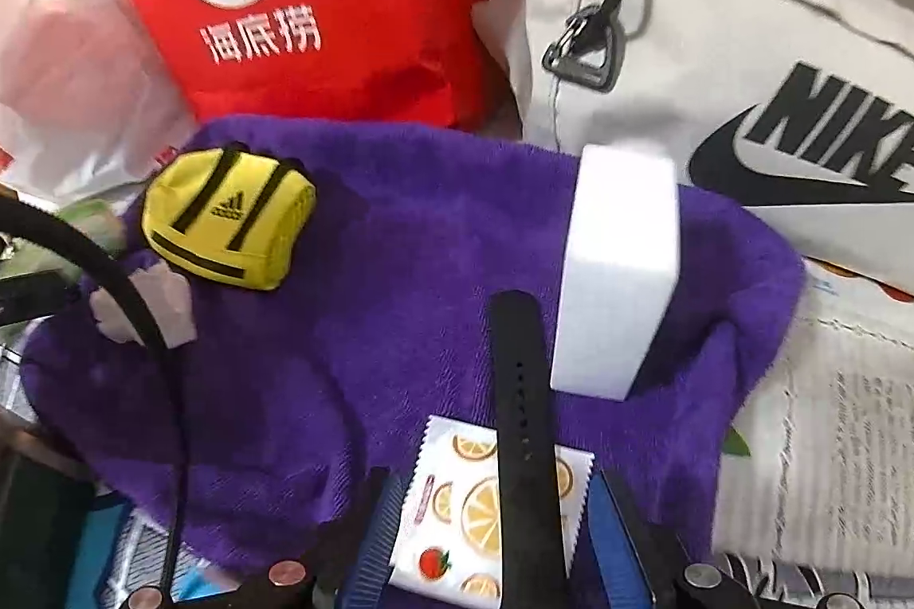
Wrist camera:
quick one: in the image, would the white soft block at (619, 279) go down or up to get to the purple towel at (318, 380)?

down

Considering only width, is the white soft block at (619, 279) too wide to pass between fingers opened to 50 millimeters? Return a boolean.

false

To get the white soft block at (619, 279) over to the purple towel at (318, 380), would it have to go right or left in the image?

left

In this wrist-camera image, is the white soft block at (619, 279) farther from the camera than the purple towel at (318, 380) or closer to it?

closer

